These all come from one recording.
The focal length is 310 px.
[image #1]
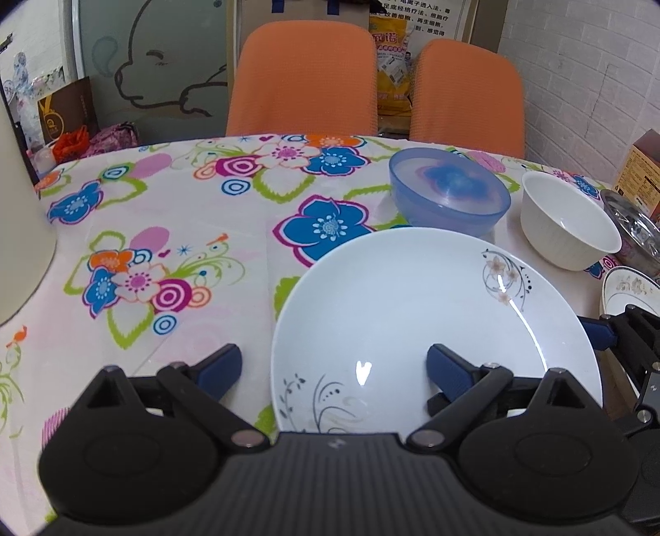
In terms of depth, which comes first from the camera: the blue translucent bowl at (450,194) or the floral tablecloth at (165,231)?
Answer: The floral tablecloth
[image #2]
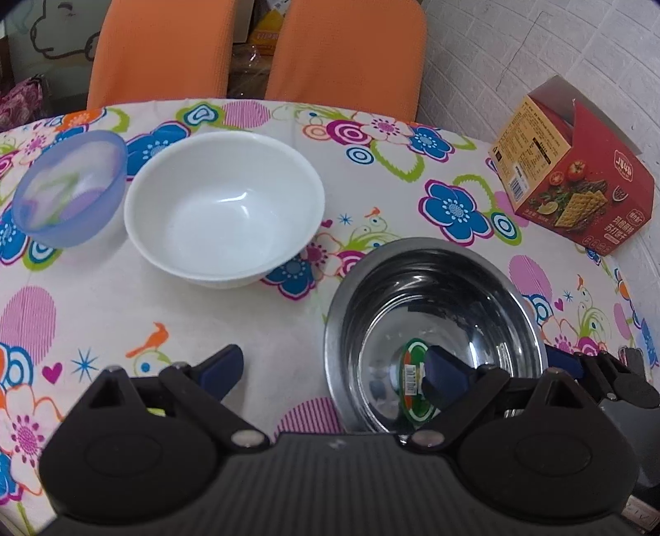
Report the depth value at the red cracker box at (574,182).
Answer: 0.251m
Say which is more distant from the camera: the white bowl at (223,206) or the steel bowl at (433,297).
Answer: The white bowl
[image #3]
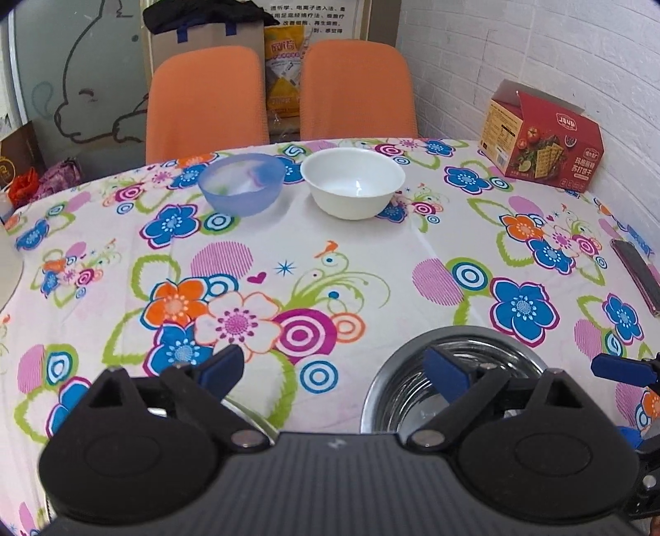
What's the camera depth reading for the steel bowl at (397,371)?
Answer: 0.160m
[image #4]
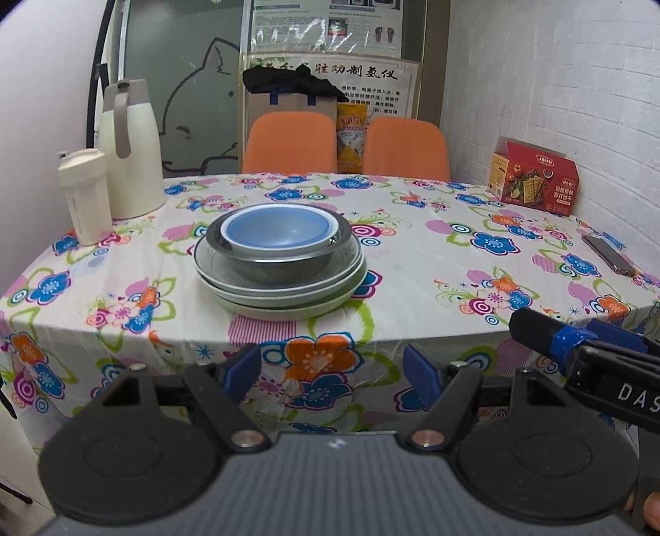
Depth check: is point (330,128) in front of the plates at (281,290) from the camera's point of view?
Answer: No
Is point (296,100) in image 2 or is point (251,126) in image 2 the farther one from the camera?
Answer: Point (296,100) in image 2
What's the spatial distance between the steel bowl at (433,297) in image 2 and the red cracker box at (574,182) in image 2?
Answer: 0.242m
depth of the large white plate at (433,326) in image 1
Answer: 0.164m
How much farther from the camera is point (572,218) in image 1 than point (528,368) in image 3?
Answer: 0.097m
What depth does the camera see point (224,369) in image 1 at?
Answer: 0.121m
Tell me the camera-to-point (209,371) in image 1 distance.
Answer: 0.108m
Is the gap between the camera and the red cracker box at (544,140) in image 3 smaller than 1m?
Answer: Yes
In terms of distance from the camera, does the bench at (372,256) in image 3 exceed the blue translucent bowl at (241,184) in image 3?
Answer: No
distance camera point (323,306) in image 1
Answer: 0.148m
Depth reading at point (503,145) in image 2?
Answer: 0.335m
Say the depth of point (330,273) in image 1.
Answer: 0.153m
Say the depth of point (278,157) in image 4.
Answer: 1.081m
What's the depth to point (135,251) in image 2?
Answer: 0.171m
